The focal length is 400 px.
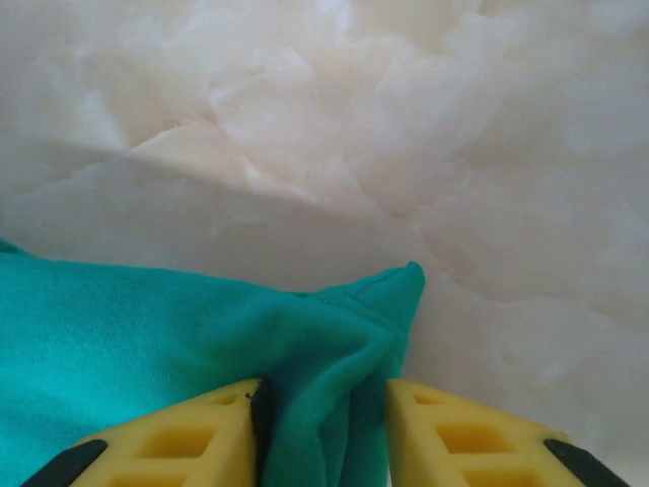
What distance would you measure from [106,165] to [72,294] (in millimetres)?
55

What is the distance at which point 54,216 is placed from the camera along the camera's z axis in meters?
0.133

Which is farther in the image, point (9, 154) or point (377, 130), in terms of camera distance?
point (9, 154)

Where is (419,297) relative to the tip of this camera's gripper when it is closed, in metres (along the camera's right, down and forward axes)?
(0.025, -0.022, 0.014)

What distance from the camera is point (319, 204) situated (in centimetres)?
11.7

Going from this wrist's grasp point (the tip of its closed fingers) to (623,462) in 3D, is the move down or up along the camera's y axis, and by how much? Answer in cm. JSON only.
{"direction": "down", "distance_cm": 1.8}

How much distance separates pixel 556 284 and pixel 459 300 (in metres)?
0.025

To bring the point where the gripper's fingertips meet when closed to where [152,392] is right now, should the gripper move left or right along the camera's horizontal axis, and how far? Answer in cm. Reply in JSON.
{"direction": "left", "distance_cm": 4.0}

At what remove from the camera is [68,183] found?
0.133 metres

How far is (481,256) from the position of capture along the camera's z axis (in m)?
0.108

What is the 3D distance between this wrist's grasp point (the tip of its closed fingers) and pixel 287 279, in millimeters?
37

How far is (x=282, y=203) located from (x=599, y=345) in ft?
0.306

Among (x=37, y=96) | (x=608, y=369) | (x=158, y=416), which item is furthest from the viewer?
(x=37, y=96)

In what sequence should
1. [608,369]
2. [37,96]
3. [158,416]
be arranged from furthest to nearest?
[37,96]
[608,369]
[158,416]

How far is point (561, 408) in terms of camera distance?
102 millimetres

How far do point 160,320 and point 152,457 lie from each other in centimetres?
3.2

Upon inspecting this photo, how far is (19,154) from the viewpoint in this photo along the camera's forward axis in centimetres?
13.7

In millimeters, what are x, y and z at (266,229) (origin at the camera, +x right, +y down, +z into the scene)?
(-17, -5, 119)

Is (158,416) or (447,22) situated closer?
(158,416)

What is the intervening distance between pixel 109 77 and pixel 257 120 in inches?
2.20

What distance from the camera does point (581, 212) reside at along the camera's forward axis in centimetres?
10.5

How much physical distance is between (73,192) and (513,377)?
146 mm

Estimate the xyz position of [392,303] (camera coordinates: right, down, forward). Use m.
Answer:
(0.017, 0.014, 0.100)

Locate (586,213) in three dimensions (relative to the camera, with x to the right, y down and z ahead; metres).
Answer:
(0.069, -0.009, 0.104)

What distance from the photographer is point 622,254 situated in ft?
0.335

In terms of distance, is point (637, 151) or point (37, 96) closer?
point (637, 151)

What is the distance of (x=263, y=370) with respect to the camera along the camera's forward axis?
9.2 centimetres
